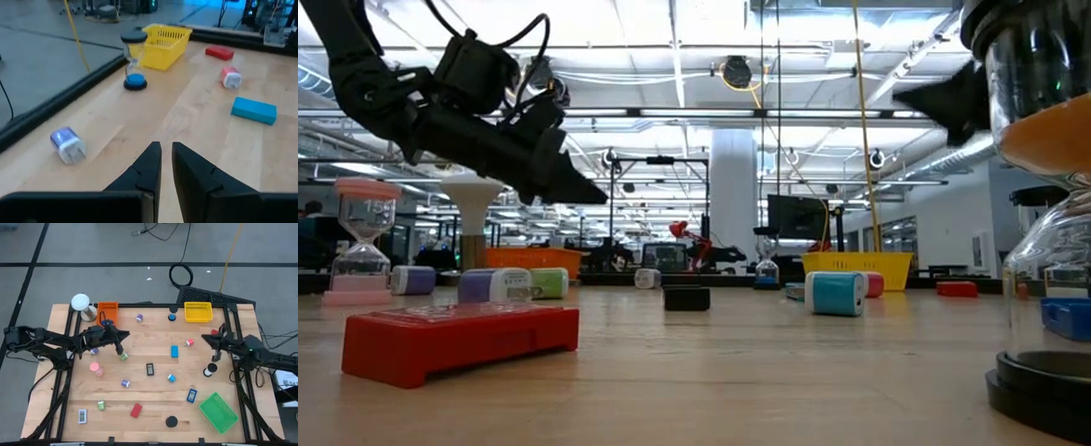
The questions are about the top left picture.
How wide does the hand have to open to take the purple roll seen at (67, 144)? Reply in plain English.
0.029 m, roughly.
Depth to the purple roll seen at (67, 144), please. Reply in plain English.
Roughly 0.232 m.
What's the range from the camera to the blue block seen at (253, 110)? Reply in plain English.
Around 0.304 m.
